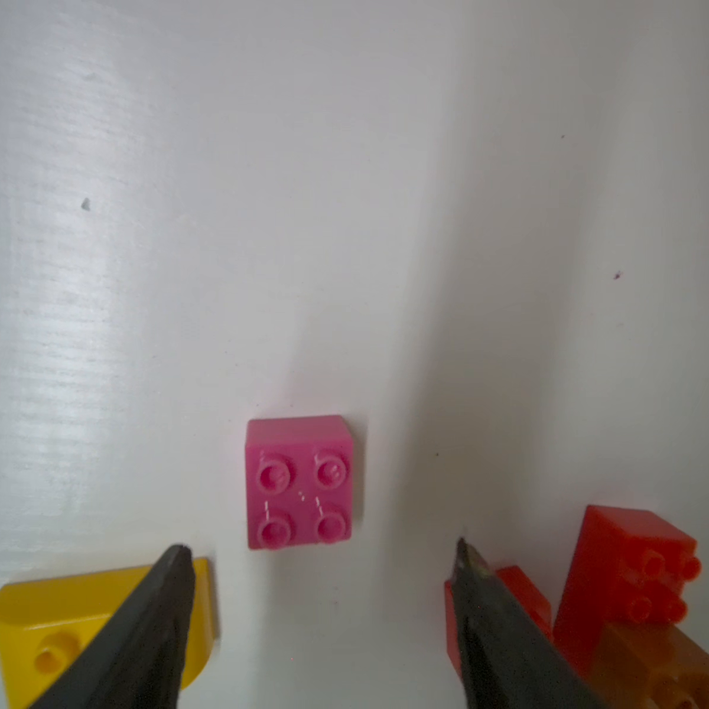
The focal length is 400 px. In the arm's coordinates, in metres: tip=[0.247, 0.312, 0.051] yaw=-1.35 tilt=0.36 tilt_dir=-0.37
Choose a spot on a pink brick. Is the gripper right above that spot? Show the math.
Pink brick: at (299, 483)
Spot straight below the gripper: (306, 528)
Offset right in the picture ≈ -0.002 m
Offset up in the picture ≈ 0.013 m
Picture right, in the arm's axes = (cos(yaw), sin(yaw)) = (cos(-1.35), sin(-1.35)) = (0.219, -0.976)
Picture up, in the arm's axes = (-sin(yaw), cos(yaw)) = (0.976, 0.219)
Move = offset right * picture right + offset up * picture up = -0.002 * (0.219, -0.976) + 0.013 * (0.976, 0.219) = (0.012, 0.005) m
Goal = tip + move = (0.247, 0.312) + (0.012, 0.005) = (0.259, 0.317) m
Distance to move = sqrt(0.012^2 + 0.005^2) = 0.013 m
Lined up (within 0.02 m)? 0.013 < 0.02, so yes
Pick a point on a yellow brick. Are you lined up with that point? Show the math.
Yellow brick: at (39, 627)
Spot straight below the gripper: (306, 528)
Offset right in the picture ≈ -0.074 m
Offset up in the picture ≈ -0.024 m
Picture right, in the arm's axes = (cos(yaw), sin(yaw)) = (cos(-1.35), sin(-1.35)) = (0.219, -0.976)
Picture up, in the arm's axes = (-sin(yaw), cos(yaw)) = (0.976, 0.219)
Move = offset right * picture right + offset up * picture up = -0.074 * (0.219, -0.976) + (-0.024) * (0.976, 0.219) = (-0.040, 0.067) m
Goal = tip + move = (0.247, 0.312) + (-0.040, 0.067) = (0.207, 0.379) m
Distance to move = sqrt((-0.040)^2 + 0.067^2) = 0.078 m
Lined up (within 0.02 m)? 0.078 >= 0.02, so no
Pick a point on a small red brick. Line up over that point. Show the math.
Small red brick: at (630, 572)
Spot straight below the gripper: (306, 528)
Offset right in the picture ≈ 0.115 m
Offset up in the picture ≈ -0.029 m
Picture right, in the arm's axes = (cos(yaw), sin(yaw)) = (cos(-1.35), sin(-1.35)) = (0.219, -0.976)
Picture up, in the arm's axes = (-sin(yaw), cos(yaw)) = (0.976, 0.219)
Move = offset right * picture right + offset up * picture up = 0.115 * (0.219, -0.976) + (-0.029) * (0.976, 0.219) = (-0.003, -0.119) m
Goal = tip + move = (0.247, 0.312) + (-0.003, -0.119) = (0.244, 0.193) m
Distance to move = sqrt((-0.003)^2 + (-0.119)^2) = 0.119 m
Lined up already (within 0.02 m)? 0.119 >= 0.02, so no
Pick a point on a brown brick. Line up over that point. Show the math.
Brown brick: at (654, 669)
Spot straight below the gripper: (306, 528)
Offset right in the picture ≈ 0.110 m
Offset up in the picture ≈ -0.049 m
Picture right, in the arm's axes = (cos(yaw), sin(yaw)) = (cos(-1.35), sin(-1.35)) = (0.219, -0.976)
Picture up, in the arm's axes = (-sin(yaw), cos(yaw)) = (0.976, 0.219)
Move = offset right * picture right + offset up * picture up = 0.110 * (0.219, -0.976) + (-0.049) * (0.976, 0.219) = (-0.024, -0.118) m
Goal = tip + move = (0.247, 0.312) + (-0.024, -0.118) = (0.223, 0.194) m
Distance to move = sqrt((-0.024)^2 + (-0.118)^2) = 0.120 m
Lined up already (within 0.02 m)? 0.120 >= 0.02, so no
